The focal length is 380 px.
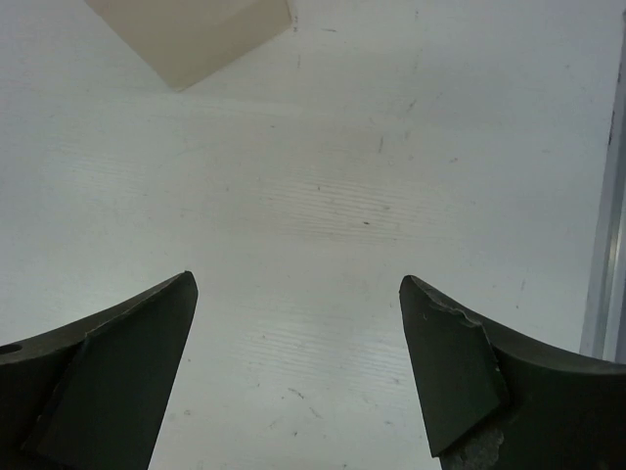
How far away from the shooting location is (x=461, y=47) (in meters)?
0.33

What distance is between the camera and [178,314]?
132 mm

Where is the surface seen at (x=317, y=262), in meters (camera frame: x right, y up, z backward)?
(0.004, -0.019, -0.338)

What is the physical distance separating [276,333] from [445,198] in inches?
7.44

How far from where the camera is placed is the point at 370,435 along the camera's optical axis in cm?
33.3

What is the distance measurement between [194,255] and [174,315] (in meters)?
0.23

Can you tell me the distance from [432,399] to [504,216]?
25.5 cm

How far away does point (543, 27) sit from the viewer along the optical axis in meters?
0.32

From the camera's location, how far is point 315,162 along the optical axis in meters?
0.34

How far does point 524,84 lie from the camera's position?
1.059ft

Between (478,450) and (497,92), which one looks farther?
(497,92)

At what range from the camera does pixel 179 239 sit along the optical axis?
1.145ft

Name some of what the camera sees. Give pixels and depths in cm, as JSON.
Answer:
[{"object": "metal rail", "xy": [607, 224], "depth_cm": 31.7}]

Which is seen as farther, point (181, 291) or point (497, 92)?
point (497, 92)

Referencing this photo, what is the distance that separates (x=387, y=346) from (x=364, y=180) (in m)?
0.14

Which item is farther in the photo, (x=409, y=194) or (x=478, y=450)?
(x=409, y=194)

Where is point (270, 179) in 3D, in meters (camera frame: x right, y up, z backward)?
(-0.038, 0.054, -0.342)

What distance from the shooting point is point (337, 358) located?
0.34m
